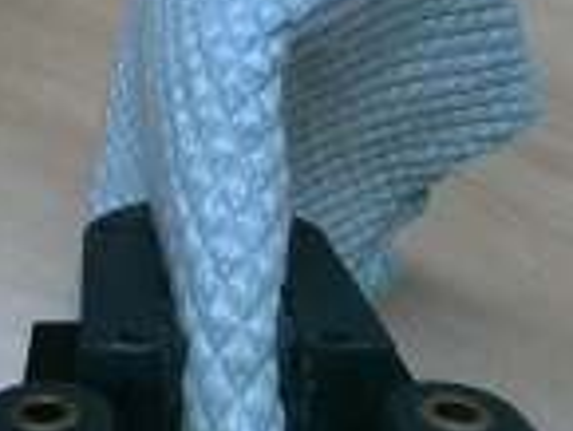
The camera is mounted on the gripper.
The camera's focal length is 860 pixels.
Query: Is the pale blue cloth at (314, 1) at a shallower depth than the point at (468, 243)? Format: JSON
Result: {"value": true}
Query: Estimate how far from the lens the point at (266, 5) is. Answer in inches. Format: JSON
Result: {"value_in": 3.5}
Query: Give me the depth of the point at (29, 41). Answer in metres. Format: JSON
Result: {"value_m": 0.195}
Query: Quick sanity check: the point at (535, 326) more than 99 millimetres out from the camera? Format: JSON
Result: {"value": true}
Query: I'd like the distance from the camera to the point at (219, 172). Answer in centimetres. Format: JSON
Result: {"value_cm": 8.6}
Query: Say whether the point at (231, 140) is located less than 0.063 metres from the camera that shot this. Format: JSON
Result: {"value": false}
